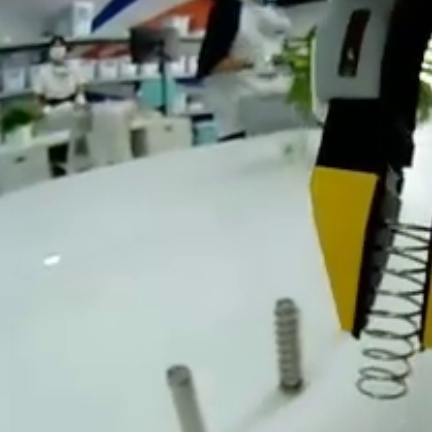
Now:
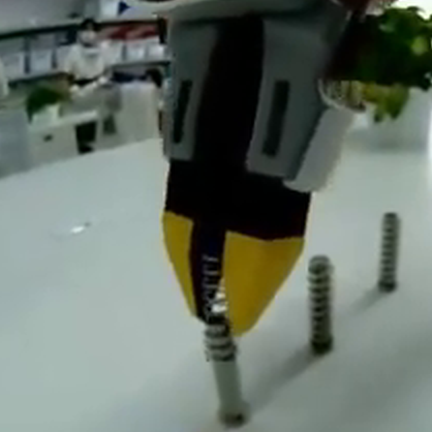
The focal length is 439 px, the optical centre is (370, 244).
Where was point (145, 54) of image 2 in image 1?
[118, 73]
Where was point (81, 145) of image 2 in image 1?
[54, 167]
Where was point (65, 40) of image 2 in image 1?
[37, 59]
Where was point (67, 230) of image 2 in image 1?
[39, 259]
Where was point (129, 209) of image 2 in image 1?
[100, 237]
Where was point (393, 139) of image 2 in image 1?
hidden
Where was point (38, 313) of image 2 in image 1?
[11, 348]
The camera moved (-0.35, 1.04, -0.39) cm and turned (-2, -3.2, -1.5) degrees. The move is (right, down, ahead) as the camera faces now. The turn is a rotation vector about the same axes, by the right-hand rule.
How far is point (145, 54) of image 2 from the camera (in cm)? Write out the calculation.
In image 1: (118, 73)
Lens distortion: too large to triangulate
Depth ~ 401.6 cm
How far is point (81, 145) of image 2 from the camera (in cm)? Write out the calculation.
In image 1: (54, 167)
Lens distortion: too large to triangulate
Depth ~ 241.6 cm
